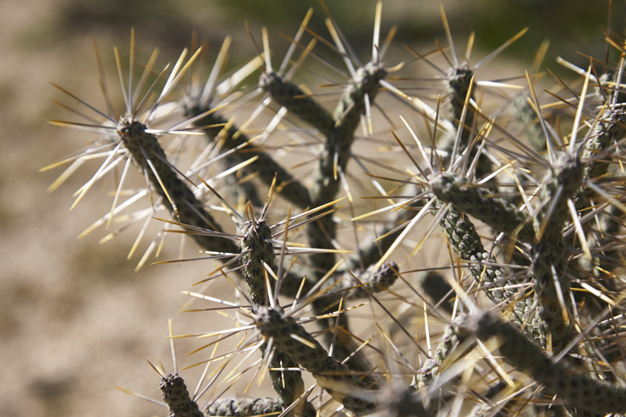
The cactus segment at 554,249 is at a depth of 25.0 centimetres.
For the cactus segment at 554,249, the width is 1.2 centimetres.
